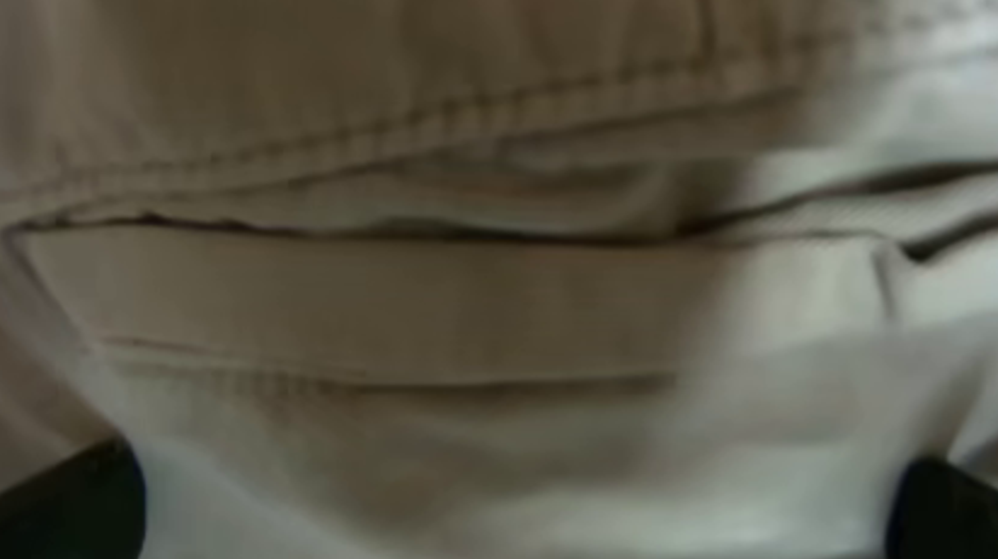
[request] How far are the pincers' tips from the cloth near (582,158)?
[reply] 4.3 cm
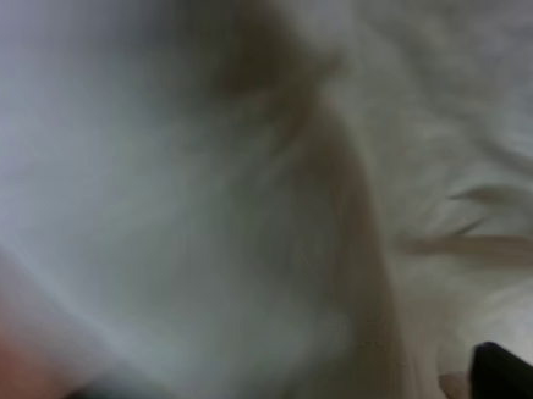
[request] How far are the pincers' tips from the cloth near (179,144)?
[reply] 37.3 cm
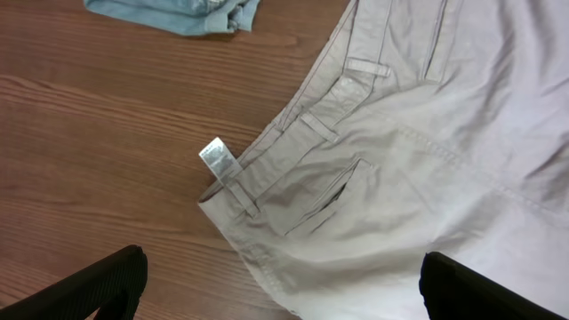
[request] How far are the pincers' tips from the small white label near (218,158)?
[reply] 31.0 cm
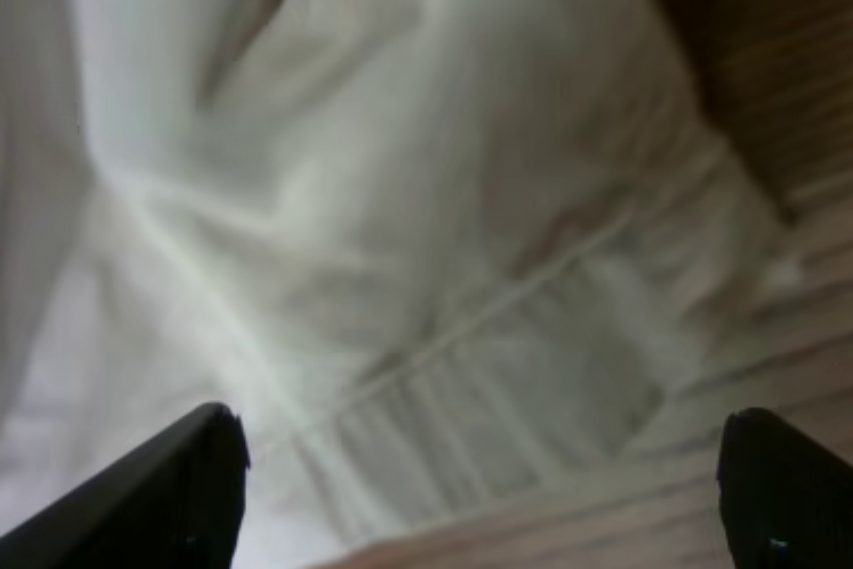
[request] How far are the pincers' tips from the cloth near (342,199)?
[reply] 5.3 cm
